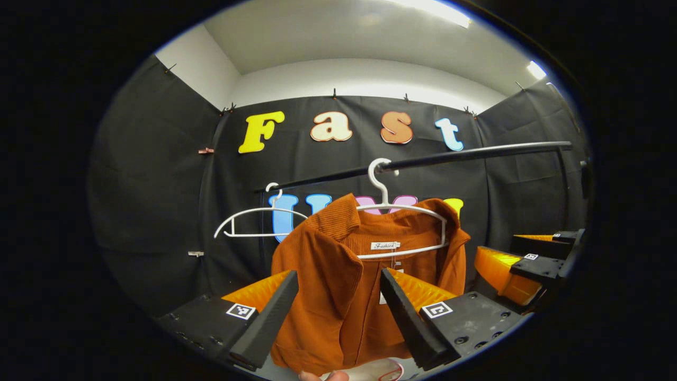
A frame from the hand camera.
Point (381, 219) is at a depth of 34 centimeters.
Measured point to point, point (311, 67) and point (381, 219) are 203 centimeters apart.
A string stretched from point (205, 182) to point (423, 141) would measure 137 centimeters.
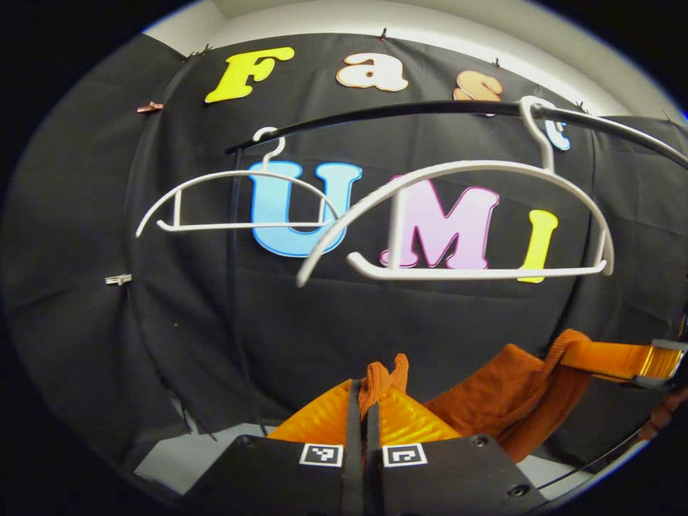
Point (282, 269) is at a depth of 69 centimeters.
Measured point to point, point (308, 413) and point (381, 164) are 70 centimeters apart.
A string stretched from point (226, 139) to point (282, 269) would measure 51 centimeters.
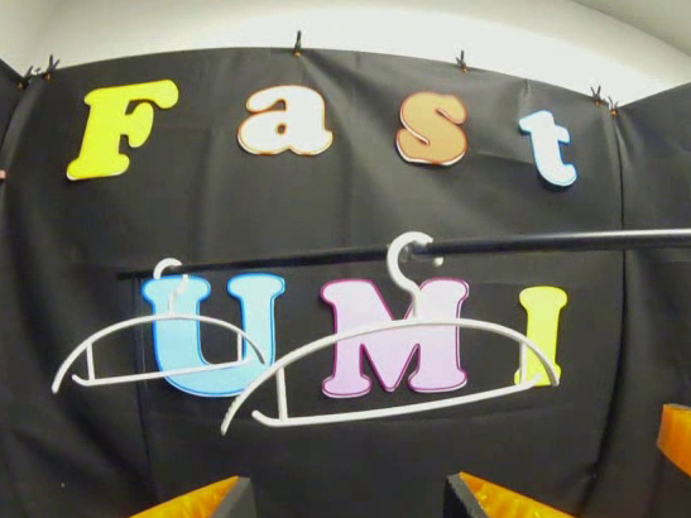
Point (513, 119) is at a depth of 107 centimeters.
Measured point to point, point (654, 289) and point (19, 408) are 181 centimeters apart.
A string stretched from point (608, 39) to point (433, 216) would measure 171 centimeters.
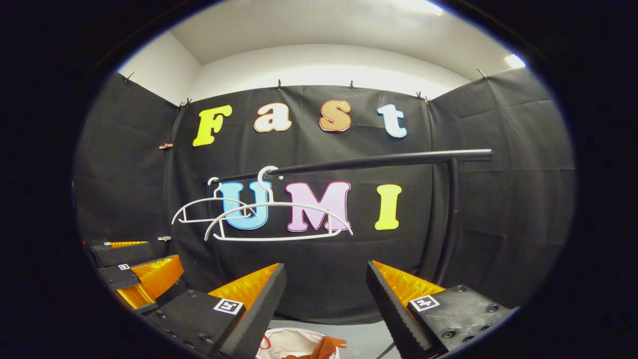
Point (399, 152) is at a depth of 98 centimeters.
Measured point to point, point (399, 152) and point (227, 123) are 113 centimeters apart.
A string stretched from point (299, 125) to point (353, 259) would measure 95 centimeters.
